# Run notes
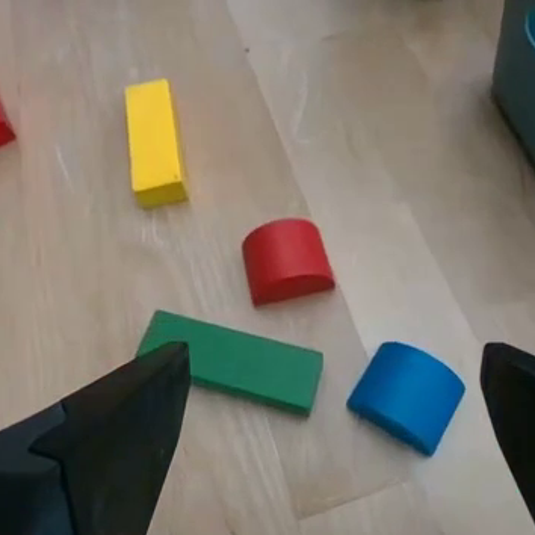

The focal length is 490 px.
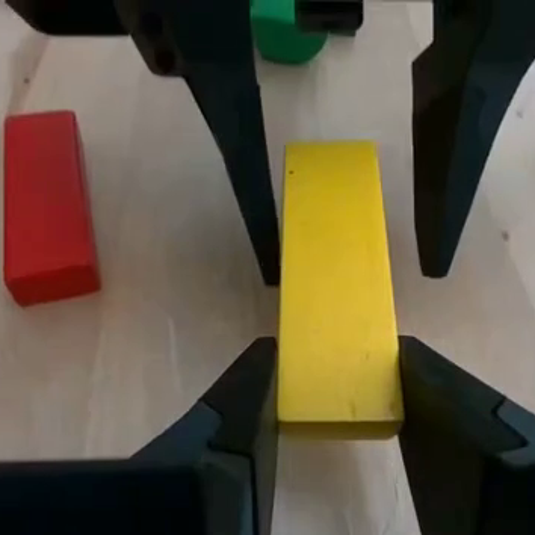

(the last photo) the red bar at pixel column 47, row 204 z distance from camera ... 15 cm
